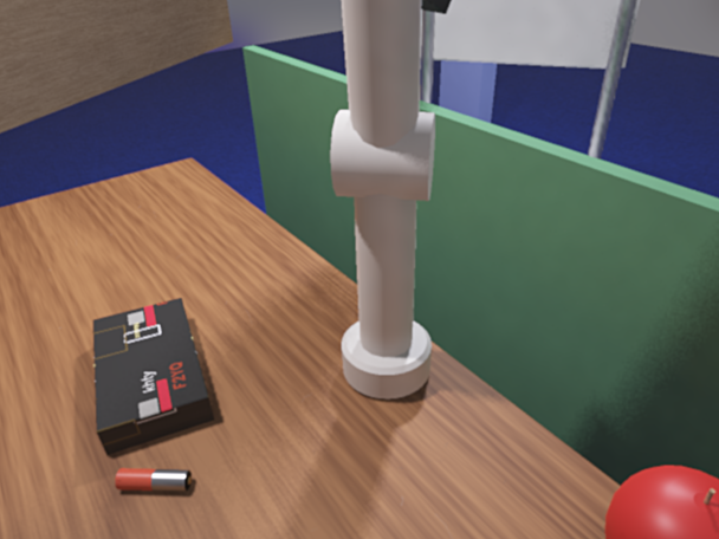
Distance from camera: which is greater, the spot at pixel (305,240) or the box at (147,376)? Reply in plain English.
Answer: The spot at pixel (305,240) lies farther out.
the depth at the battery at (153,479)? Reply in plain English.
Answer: It's roughly 38.0 cm from the lens.
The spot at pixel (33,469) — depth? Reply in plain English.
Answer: Roughly 40.6 cm.
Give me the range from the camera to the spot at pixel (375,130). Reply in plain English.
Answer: That's 33.7 cm.
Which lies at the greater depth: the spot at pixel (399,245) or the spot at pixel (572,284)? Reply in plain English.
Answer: The spot at pixel (572,284), by depth.
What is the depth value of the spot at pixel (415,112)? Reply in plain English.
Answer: It's roughly 34.1 cm from the lens.
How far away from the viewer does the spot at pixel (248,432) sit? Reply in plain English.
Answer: About 42.9 cm from the camera.
